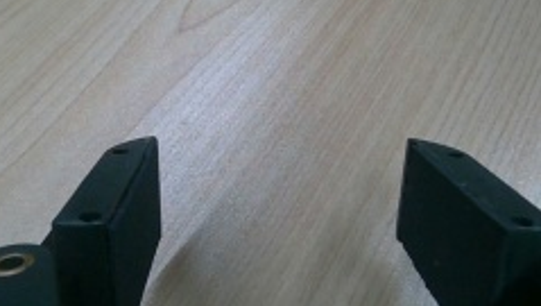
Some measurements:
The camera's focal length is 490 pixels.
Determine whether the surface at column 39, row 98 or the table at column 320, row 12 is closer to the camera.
the surface at column 39, row 98
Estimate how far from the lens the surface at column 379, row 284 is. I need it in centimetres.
approximately 11.3 centimeters
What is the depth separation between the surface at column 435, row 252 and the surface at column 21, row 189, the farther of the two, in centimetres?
approximately 3.2 centimeters
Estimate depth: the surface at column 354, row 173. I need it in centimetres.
approximately 12.7 centimeters
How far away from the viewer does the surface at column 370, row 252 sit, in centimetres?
approximately 11.7 centimeters
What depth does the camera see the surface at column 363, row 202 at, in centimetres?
approximately 12.3 centimeters
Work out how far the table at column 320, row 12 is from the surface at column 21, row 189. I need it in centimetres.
approximately 10.0 centimeters
